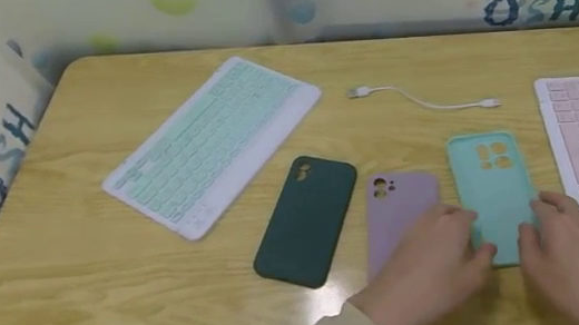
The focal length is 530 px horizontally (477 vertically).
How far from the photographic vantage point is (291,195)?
1.912ft

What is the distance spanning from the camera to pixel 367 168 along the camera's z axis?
58.2 cm

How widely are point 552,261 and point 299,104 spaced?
1.152 feet

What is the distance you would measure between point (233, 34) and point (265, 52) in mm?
50

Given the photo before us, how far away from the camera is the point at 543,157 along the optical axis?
55.1 centimetres

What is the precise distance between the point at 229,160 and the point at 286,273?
160 millimetres

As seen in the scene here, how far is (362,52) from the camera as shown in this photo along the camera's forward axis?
0.69 m

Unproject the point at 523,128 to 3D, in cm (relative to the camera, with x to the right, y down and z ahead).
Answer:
(26.4, -4.1, 57.5)

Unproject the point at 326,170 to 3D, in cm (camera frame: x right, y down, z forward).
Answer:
(4.1, 0.9, 59.1)

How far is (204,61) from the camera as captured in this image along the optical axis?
72.0cm

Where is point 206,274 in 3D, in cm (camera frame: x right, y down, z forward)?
(-7.9, 11.9, 55.2)

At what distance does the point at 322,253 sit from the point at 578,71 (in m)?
0.39

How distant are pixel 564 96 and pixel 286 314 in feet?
1.32

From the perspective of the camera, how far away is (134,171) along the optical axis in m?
0.63

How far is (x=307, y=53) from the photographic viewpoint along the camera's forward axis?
698mm

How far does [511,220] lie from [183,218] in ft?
1.11

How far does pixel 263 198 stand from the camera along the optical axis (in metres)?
0.59

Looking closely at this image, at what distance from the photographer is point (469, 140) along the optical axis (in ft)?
1.87
